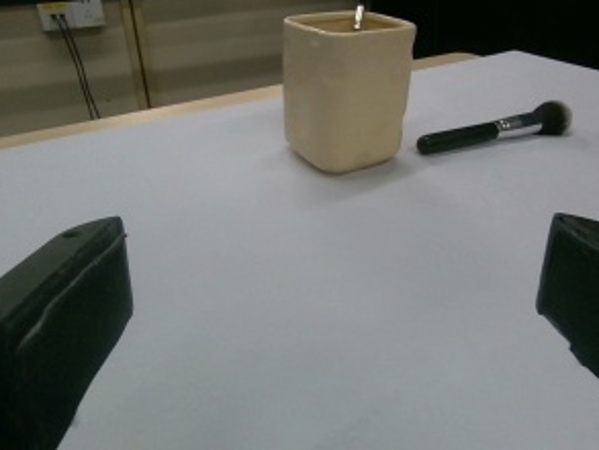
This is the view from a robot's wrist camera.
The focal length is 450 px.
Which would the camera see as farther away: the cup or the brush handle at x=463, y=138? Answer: The brush handle.
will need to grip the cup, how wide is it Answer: About 9.5 cm.
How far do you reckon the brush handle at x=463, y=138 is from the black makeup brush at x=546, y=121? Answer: About 9.2 cm.
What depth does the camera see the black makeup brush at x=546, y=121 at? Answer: About 41.0 cm.
